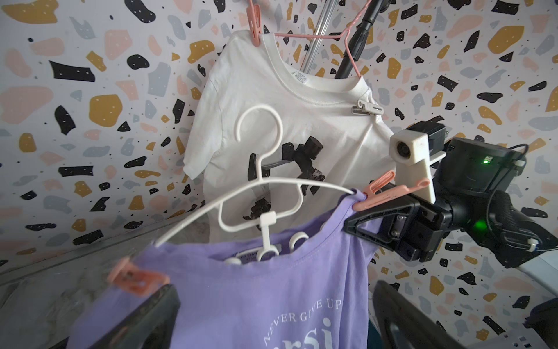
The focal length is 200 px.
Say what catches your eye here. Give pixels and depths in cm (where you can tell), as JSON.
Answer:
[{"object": "pink clothespin", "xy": [137, 279]}, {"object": "peach clothespin", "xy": [389, 193], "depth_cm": 22.5}]

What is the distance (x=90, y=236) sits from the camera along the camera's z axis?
483mm

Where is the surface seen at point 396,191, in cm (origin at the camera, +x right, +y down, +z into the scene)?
(13.7, 1.1, 22.2)

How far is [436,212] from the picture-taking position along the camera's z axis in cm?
21.9

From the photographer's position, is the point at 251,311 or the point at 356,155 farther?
the point at 356,155

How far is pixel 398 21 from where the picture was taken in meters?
0.622

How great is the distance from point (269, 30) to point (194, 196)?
0.562 metres

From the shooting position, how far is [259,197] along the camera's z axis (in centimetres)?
49.3

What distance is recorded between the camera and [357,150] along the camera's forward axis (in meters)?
0.376

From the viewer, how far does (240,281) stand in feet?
0.640

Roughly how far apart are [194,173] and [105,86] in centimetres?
21.6

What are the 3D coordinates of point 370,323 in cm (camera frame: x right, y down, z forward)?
(27.9, 38.9, 57.2)

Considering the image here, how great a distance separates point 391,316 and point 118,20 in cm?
50.1

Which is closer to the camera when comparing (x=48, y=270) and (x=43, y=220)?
(x=43, y=220)

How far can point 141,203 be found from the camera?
55.2 centimetres

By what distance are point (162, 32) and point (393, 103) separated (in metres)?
0.684

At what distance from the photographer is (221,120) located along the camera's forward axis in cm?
41.6

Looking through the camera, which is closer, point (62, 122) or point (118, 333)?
point (118, 333)
